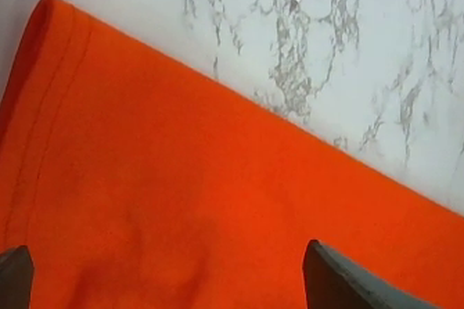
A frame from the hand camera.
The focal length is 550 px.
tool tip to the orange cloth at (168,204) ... 7.0 centimetres.
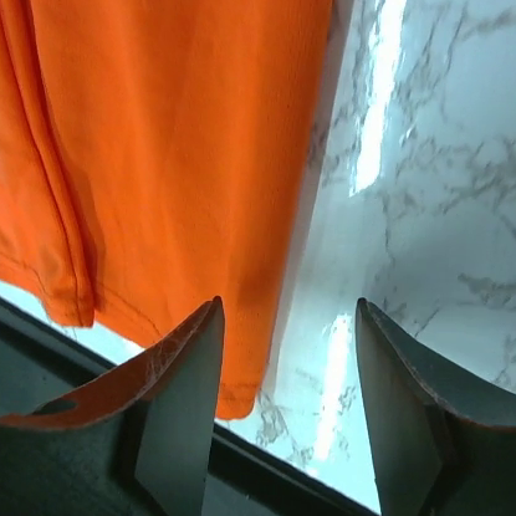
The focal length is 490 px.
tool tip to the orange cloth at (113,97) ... 9.7 centimetres.
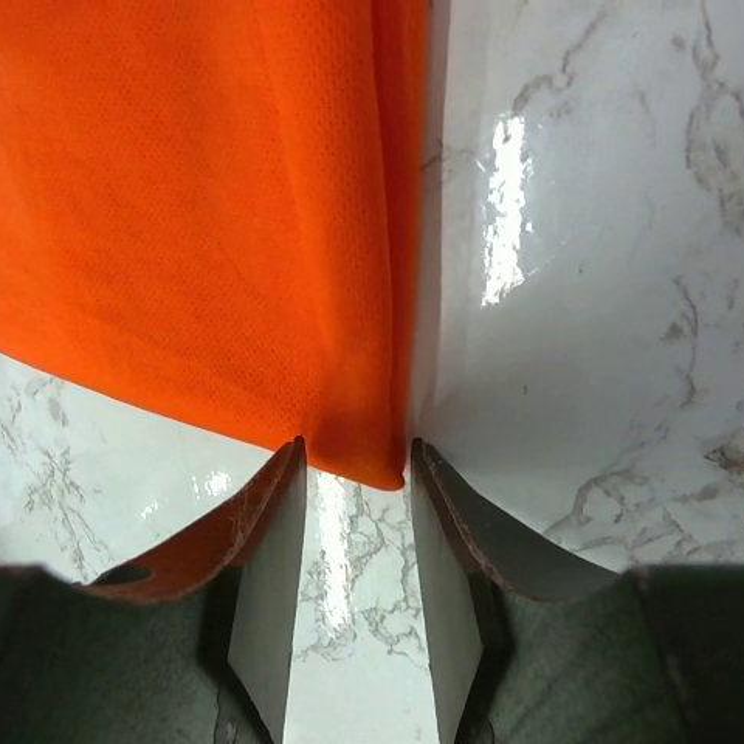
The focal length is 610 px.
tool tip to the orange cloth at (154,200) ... 8.9 centimetres.
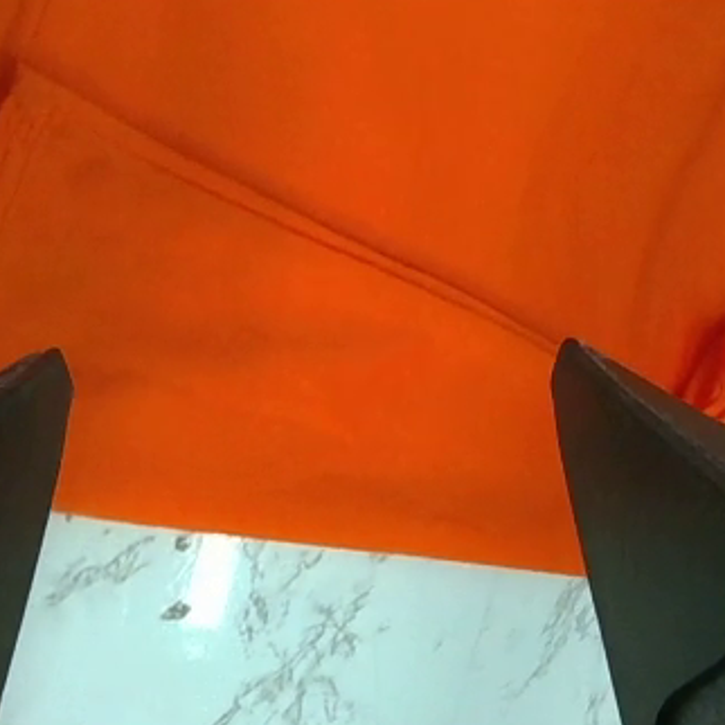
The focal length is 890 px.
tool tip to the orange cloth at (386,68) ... 19.5 centimetres.
